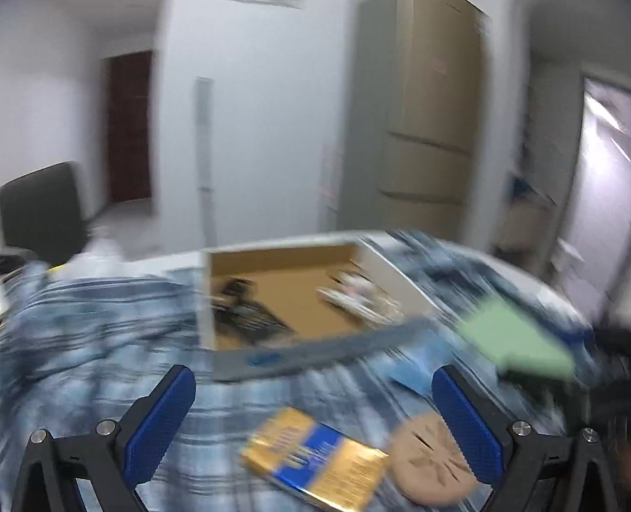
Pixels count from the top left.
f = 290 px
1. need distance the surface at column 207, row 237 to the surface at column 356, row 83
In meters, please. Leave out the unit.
1.09
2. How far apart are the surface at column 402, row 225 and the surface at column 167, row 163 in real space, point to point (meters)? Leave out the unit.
1.12
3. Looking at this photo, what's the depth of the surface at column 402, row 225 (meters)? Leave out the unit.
1.20
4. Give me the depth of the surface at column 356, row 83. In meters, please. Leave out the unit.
1.22
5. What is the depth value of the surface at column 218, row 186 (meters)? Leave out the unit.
1.32
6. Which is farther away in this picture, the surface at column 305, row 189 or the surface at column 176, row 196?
surface at column 305, row 189
